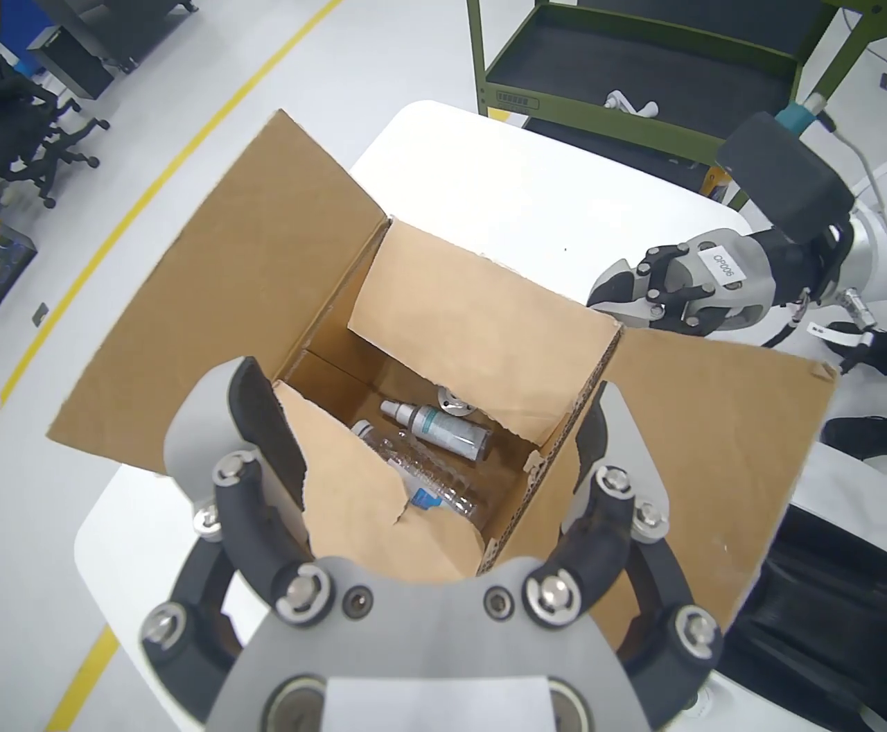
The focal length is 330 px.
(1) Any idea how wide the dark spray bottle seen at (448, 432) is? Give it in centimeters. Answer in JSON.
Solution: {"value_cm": 4.1}
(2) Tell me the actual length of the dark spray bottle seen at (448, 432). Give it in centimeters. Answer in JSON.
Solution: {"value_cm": 14.1}
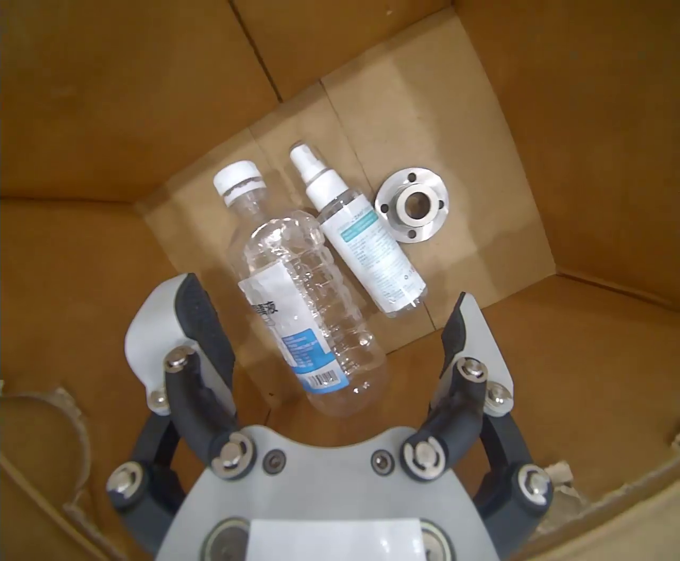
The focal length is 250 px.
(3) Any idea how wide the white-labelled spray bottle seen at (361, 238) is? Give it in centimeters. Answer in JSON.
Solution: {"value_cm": 3.9}
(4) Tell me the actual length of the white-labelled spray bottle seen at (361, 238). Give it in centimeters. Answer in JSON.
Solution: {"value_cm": 14.6}
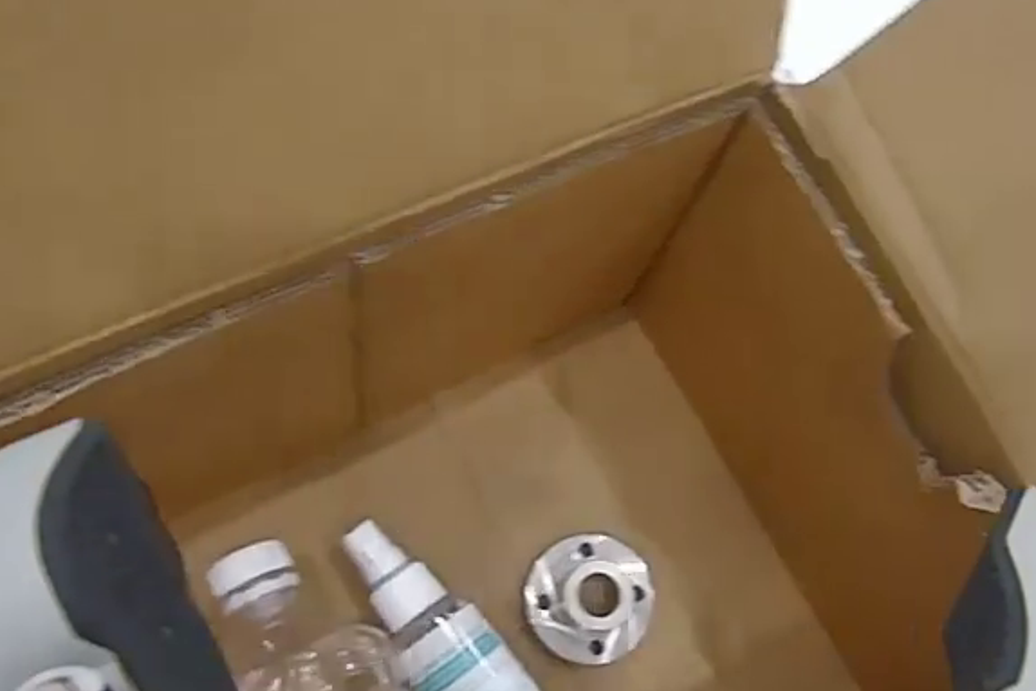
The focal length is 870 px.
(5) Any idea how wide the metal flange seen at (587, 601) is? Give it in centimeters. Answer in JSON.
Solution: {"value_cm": 5.7}
